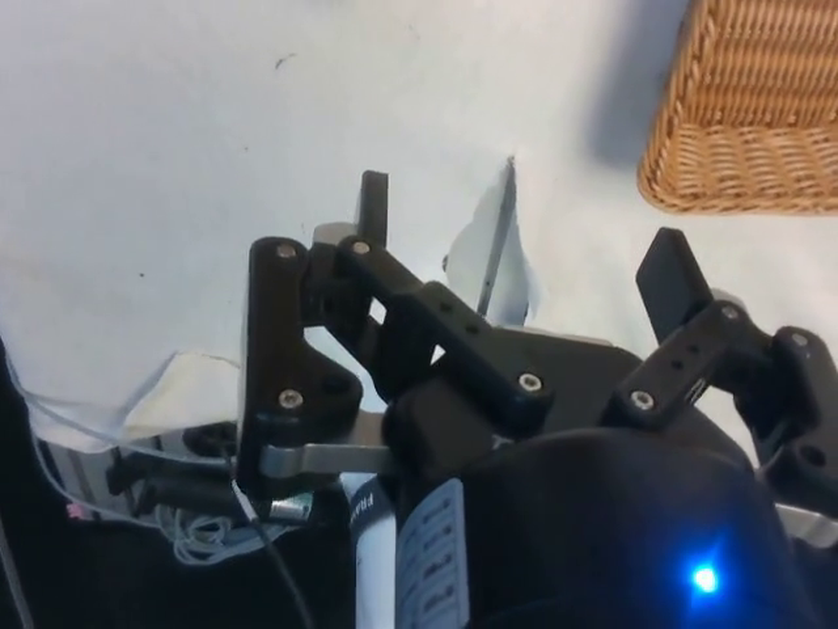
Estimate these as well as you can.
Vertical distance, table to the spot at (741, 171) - 0.041 m
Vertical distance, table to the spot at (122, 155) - 0.000 m
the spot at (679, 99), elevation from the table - 0.063 m
